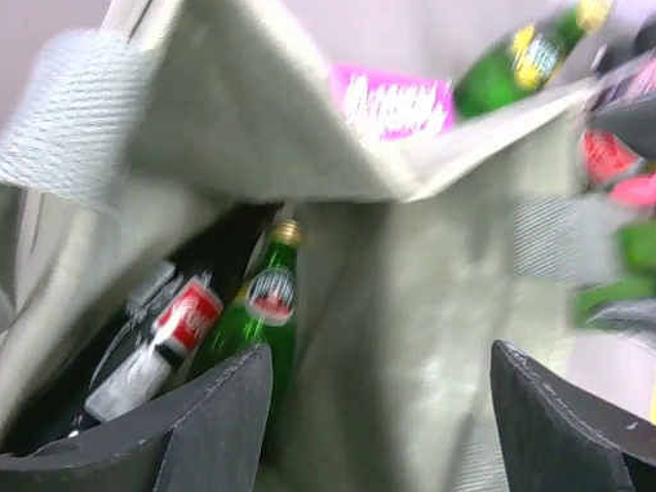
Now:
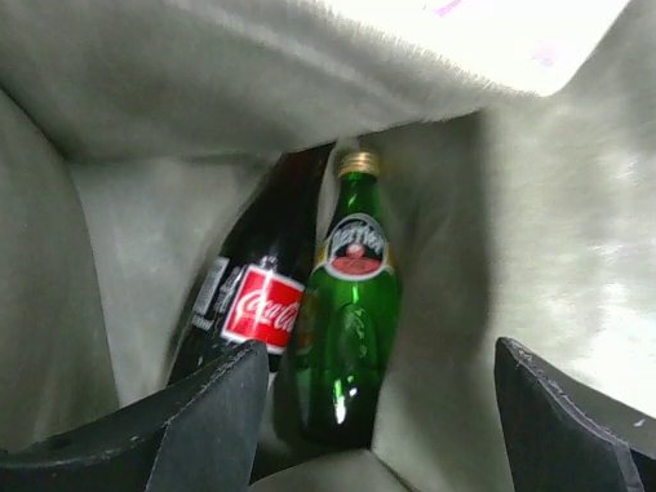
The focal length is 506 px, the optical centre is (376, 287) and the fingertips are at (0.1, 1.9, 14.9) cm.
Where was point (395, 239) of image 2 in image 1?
[301, 300]
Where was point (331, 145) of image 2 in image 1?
[279, 206]
